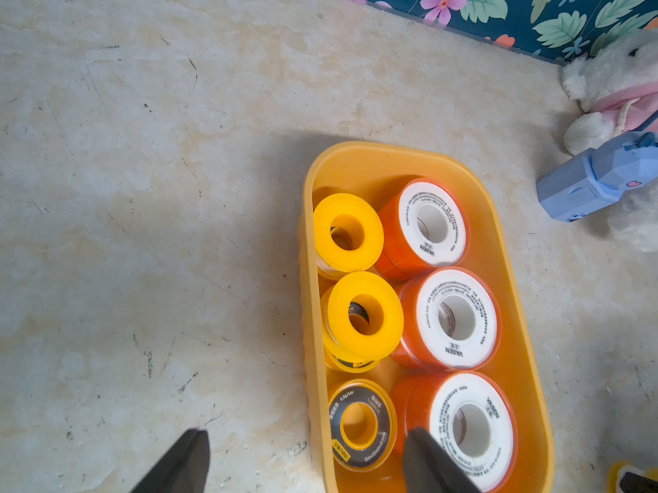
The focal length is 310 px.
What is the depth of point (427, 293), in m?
0.223
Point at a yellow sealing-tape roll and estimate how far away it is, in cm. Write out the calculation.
Location: (348, 229)
Edges: (344, 193), (352, 271)
Apparent size = sqrt((352 - 344)**2 + (271 - 193)**2) = 78 px
Real size ~ 5.6 cm
Depth = focal length * real size / apparent size = 310 * 5.6 / 78 = 22.3 cm
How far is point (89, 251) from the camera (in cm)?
21.6
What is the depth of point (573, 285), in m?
0.349
